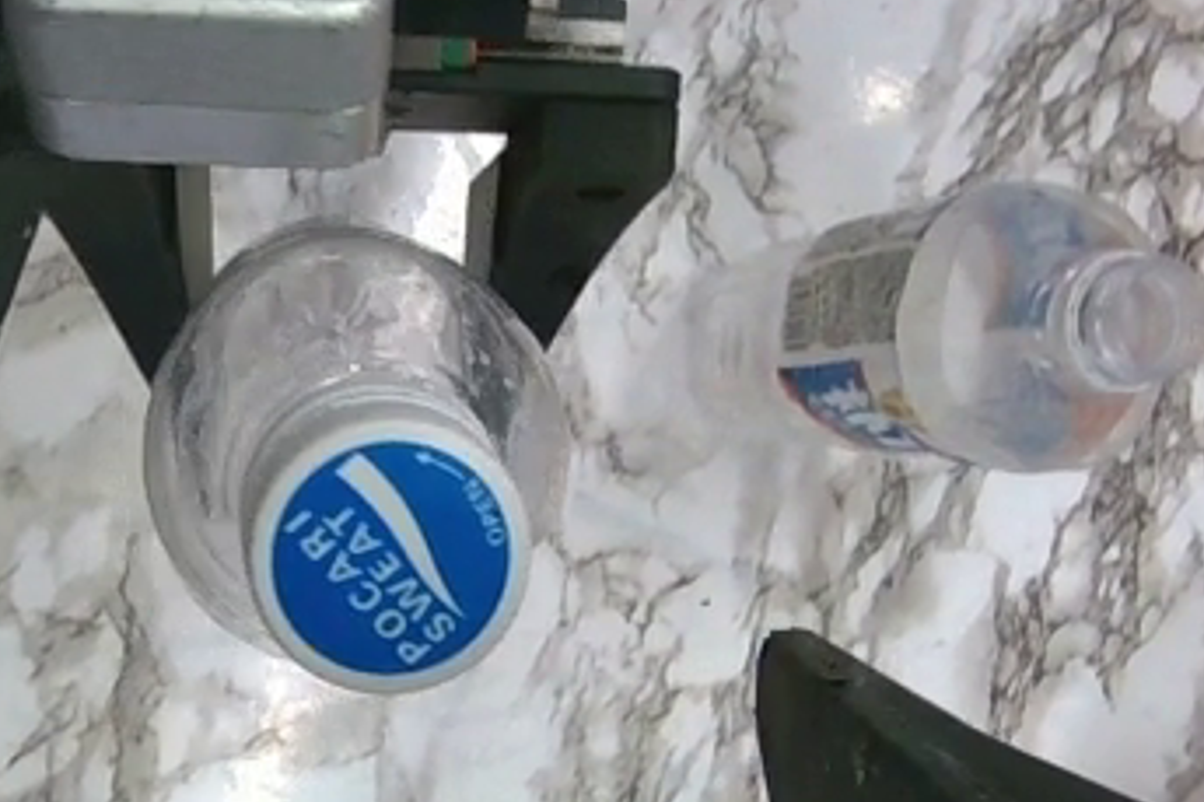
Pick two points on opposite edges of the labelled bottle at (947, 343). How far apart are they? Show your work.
Actual size ≈ 6.3 cm
Edge pixels: (933, 452), (967, 191)
Size in pixels = √((967 - 933)² + (452 - 191)²) = 263 px
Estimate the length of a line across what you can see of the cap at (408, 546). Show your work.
Actual size ≈ 2.6 cm
Edge pixels: (250, 546), (530, 546)
Size in pixels = 530 - 250 = 280 px
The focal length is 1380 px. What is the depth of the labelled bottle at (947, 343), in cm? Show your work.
Distance from the camera = focal length · actual size / size in pixels = 1380 · 6.3 / 263 = 33.1 cm
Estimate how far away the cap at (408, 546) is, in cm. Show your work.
Distance from the camera = focal length · actual size / size in pixels = 1380 · 2.6 / 280 = 12.8 cm
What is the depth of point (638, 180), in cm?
20.8
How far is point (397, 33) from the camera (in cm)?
15.4
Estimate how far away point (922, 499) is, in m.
0.492
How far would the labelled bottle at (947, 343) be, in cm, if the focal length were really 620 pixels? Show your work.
Distance from the camera = focal length · actual size / size in pixels = 620 · 6.3 / 263 = 14.9 cm
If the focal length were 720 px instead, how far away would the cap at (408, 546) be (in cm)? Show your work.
Distance from the camera = focal length · actual size / size in pixels = 720 · 2.6 / 280 = 6.7 cm
